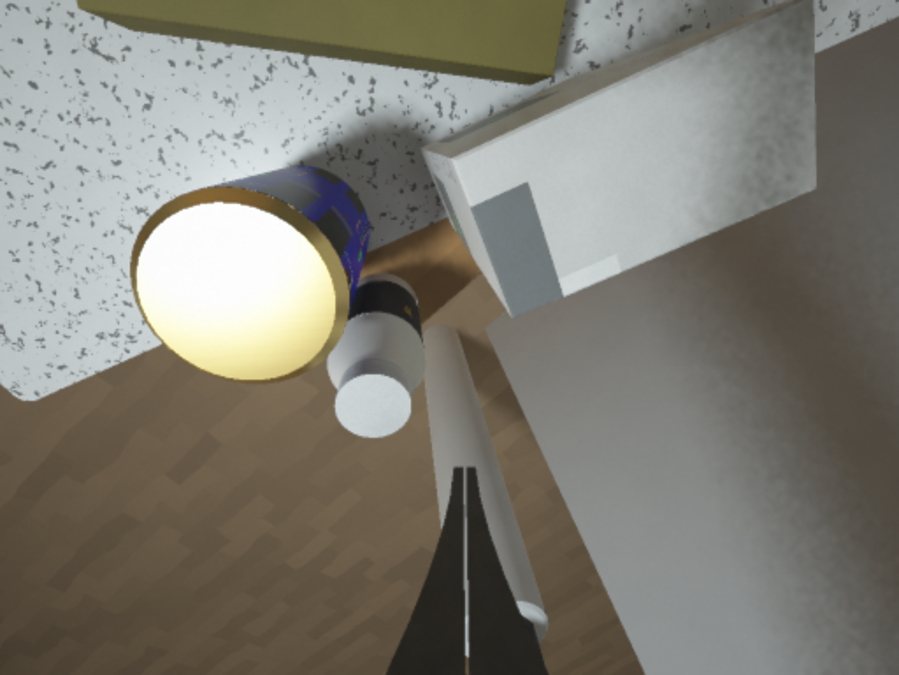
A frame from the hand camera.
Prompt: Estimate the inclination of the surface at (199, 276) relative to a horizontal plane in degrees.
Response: 0°

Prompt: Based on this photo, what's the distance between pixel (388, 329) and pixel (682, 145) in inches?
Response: 5.0 inches

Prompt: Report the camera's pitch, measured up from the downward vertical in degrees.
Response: 26°

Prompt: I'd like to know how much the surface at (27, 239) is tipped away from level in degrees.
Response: 0°

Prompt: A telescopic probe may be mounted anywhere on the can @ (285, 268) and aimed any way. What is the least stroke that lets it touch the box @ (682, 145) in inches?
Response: 1.6 inches

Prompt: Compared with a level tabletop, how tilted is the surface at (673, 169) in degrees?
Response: 0°

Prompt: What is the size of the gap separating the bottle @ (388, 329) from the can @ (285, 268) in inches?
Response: 0.3 inches

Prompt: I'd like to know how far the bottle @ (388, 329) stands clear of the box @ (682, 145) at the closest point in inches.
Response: 1.8 inches

